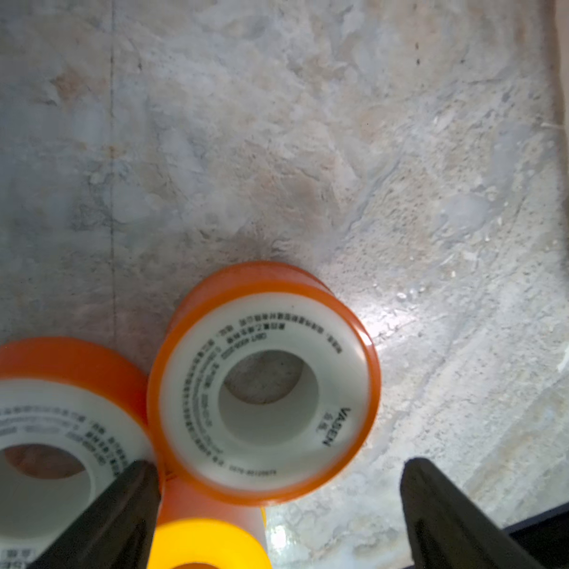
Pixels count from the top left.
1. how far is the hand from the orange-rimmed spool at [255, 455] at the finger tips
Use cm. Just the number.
0.9
